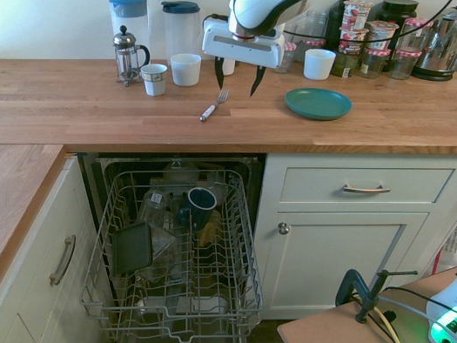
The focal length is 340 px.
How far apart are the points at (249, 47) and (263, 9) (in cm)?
20.9
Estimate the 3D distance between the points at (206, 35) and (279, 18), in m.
0.238
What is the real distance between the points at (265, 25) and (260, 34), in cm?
2.6
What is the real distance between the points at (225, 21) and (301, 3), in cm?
19.9
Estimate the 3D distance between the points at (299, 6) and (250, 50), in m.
0.171
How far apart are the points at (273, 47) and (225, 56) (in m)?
0.121
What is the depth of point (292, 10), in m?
0.654
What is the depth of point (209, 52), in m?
0.866
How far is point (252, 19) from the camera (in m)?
0.630
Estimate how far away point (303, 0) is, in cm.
66.3
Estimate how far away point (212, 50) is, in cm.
85.9
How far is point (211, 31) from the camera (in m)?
0.826
